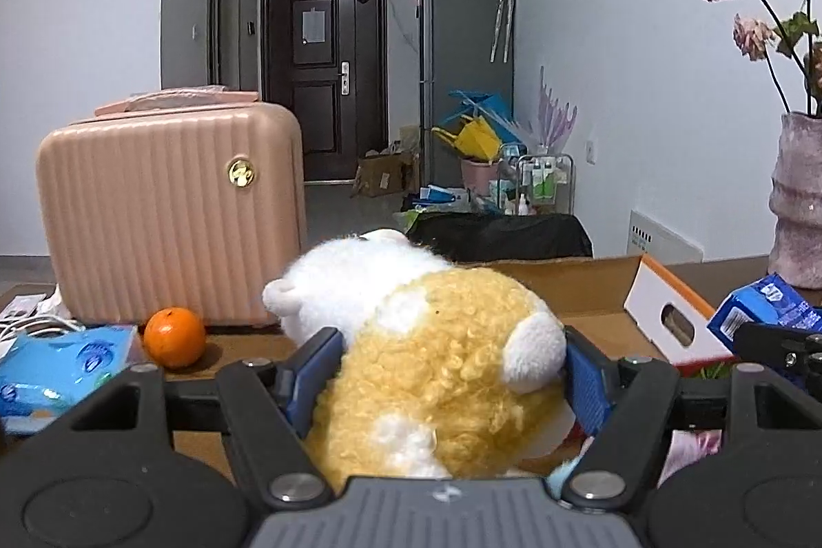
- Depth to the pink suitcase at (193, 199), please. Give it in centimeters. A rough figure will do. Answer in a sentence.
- The depth is 46 centimeters.
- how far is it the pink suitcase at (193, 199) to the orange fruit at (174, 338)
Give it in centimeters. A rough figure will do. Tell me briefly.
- About 14 centimeters.
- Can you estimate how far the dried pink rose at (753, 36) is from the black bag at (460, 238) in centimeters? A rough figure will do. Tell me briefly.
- Looks like 90 centimeters.
